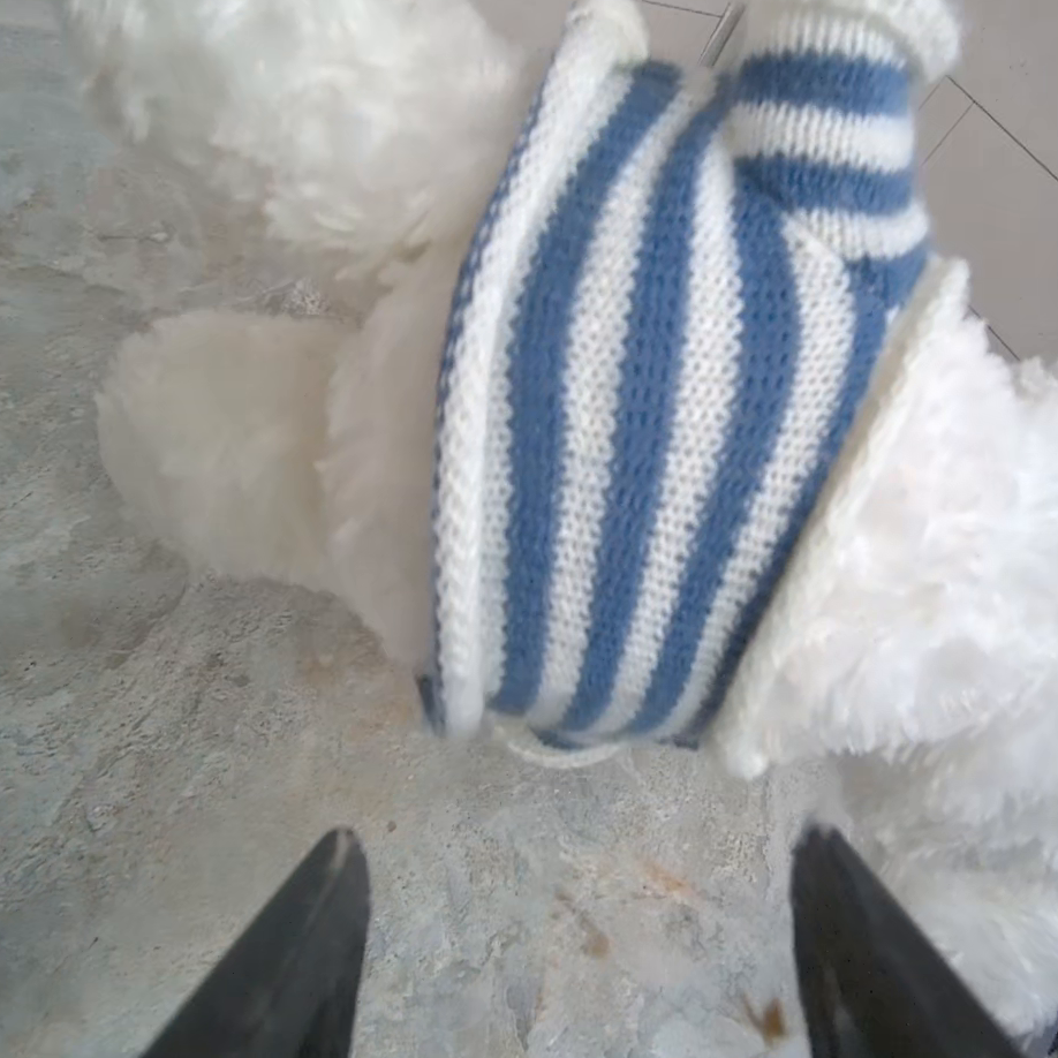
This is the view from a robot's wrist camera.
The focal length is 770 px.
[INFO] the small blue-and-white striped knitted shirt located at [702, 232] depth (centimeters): 12.1
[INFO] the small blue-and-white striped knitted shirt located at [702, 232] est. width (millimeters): 65
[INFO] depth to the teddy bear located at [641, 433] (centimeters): 12.4
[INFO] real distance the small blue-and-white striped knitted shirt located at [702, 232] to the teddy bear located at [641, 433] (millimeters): 31
